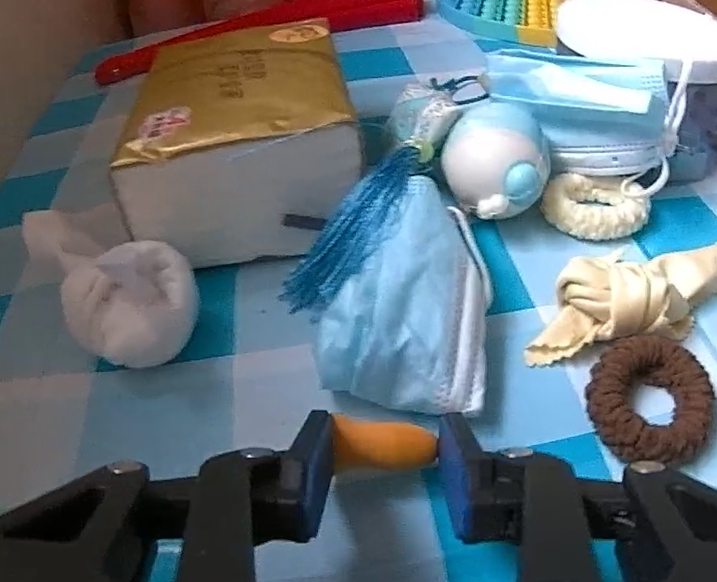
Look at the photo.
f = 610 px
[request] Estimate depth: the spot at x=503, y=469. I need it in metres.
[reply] Estimated at 0.109 m.
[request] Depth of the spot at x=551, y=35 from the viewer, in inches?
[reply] That's 16.2 in.
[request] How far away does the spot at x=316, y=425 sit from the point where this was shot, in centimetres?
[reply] Approximately 13.7 cm.
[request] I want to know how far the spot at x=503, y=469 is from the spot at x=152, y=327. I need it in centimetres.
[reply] They're about 13.6 cm apart.
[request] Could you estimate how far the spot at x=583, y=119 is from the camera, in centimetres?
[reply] The spot at x=583, y=119 sits about 23.9 cm away.
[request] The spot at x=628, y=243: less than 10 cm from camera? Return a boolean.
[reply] False
